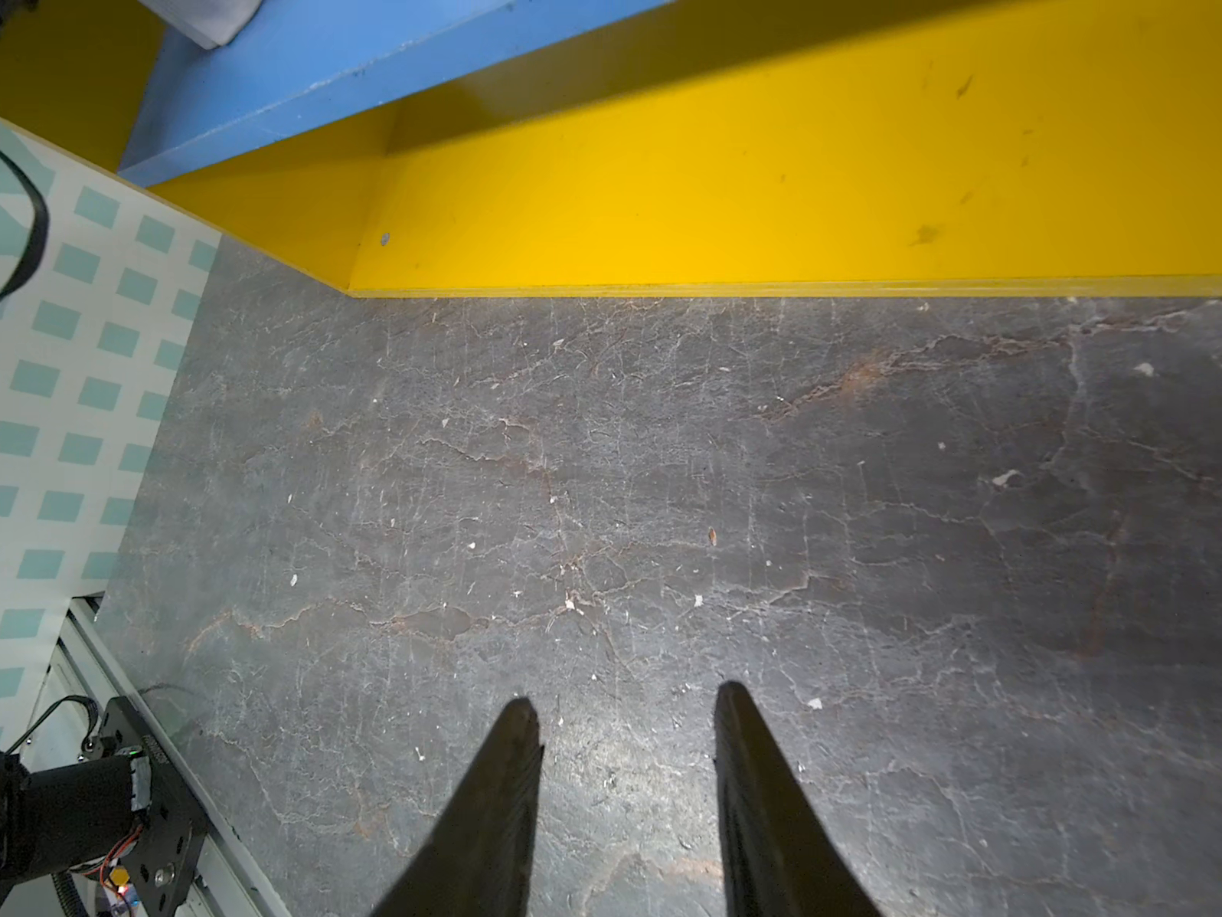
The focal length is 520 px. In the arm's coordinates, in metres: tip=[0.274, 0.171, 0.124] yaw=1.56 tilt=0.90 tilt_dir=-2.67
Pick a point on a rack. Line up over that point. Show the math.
Rack: pixel (768, 215)
Where the gripper would land: (775, 678)
Error right in the picture: about 0.016 m
Error up in the picture: about 0.172 m
Picture right, in the arm's axes = (cos(yaw), sin(yaw)) = (cos(1.56), sin(1.56)) = (0.011, 1.000)
Picture up, in the arm's axes = (-sin(yaw), cos(yaw)) = (-1.000, 0.011)
Move = error right * picture right + error up * picture up = 0.016 * (0.011, 1.000) + 0.172 * (-1.000, 0.011) = (-0.172, 0.018) m
Goal = tip + move = (0.274, 0.171) + (-0.172, 0.018) = (0.102, 0.189) m
Distance to move = sqrt((-0.172)^2 + 0.018^2) = 0.173 m
Lined up before moving (within 0.02 m)? 0.173 >= 0.02, so no
